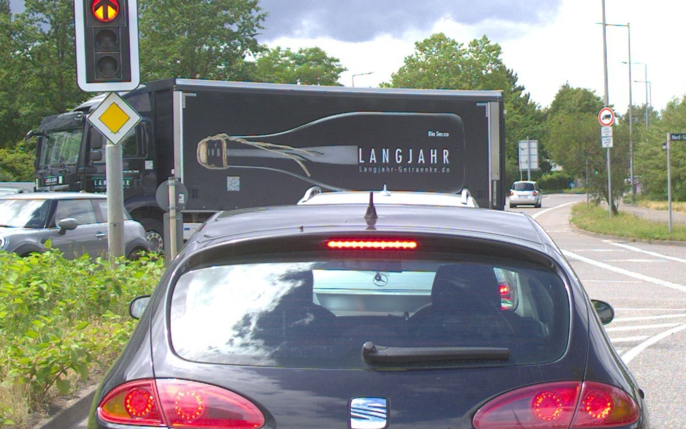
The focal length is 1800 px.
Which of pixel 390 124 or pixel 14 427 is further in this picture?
pixel 390 124

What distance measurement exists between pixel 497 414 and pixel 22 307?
1010cm

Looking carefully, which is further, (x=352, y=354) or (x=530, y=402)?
(x=352, y=354)

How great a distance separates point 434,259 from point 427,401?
39 centimetres

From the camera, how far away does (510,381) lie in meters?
4.84

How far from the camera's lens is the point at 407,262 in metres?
5.23

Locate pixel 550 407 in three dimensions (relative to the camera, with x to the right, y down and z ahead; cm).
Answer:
(56, 52, 485)

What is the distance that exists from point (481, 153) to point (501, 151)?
605 mm

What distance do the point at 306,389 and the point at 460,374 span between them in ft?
1.41

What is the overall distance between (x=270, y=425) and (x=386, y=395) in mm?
325

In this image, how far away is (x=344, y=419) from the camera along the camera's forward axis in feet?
15.6

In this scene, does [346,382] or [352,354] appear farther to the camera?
[352,354]

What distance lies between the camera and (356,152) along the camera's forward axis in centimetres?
3511

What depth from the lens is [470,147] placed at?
119ft

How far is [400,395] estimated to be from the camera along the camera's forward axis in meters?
4.88

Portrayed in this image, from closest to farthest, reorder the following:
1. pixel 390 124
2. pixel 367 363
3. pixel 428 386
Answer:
1. pixel 428 386
2. pixel 367 363
3. pixel 390 124

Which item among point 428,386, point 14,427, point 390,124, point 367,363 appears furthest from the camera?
point 390,124

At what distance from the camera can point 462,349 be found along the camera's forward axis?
5.42 meters

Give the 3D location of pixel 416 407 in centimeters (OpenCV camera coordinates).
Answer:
(20, 51, 477)

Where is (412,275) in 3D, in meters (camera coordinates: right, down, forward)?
(0.19, 0.17, 4.99)

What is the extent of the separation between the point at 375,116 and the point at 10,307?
69.8 ft

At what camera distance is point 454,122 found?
119ft

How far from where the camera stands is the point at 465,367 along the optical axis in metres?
4.99
